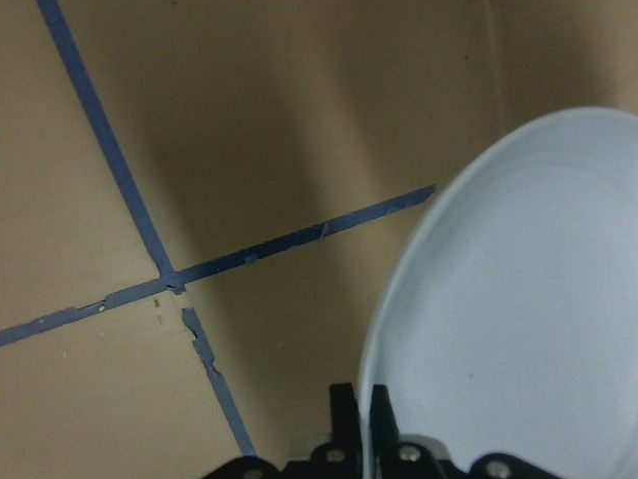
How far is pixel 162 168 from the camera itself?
11.37 inches

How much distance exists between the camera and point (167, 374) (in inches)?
13.15

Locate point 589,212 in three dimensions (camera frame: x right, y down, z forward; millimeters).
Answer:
(105, -11, 185)

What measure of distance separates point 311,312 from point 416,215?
0.100 metres

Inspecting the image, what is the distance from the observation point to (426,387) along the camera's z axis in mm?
173

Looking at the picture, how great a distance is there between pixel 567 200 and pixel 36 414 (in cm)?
35.1

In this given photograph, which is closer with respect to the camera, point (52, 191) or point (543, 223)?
point (543, 223)

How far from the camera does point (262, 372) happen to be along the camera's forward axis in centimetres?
34.7

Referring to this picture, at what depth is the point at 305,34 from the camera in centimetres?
27.8

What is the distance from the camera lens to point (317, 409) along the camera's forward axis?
366 millimetres

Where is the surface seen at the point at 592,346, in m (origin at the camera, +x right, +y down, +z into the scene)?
(0.113, 0.045, 0.196)

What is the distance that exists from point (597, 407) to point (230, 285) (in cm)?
21.8

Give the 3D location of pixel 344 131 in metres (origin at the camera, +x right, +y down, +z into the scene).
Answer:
(0.016, -0.068, 0.299)

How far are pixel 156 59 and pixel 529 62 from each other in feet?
0.746

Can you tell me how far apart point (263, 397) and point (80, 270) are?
15.6 centimetres

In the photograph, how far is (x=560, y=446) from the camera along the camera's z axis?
200 mm

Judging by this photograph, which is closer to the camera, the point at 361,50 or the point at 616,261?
the point at 616,261

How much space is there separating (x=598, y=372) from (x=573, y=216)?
70 millimetres

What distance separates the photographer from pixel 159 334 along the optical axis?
0.323 metres

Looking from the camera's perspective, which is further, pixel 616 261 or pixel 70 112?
pixel 70 112

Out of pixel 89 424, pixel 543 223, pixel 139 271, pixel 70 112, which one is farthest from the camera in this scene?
pixel 89 424

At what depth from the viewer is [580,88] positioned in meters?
0.313

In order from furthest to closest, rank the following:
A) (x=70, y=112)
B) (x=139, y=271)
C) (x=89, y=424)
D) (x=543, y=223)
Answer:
1. (x=89, y=424)
2. (x=139, y=271)
3. (x=70, y=112)
4. (x=543, y=223)
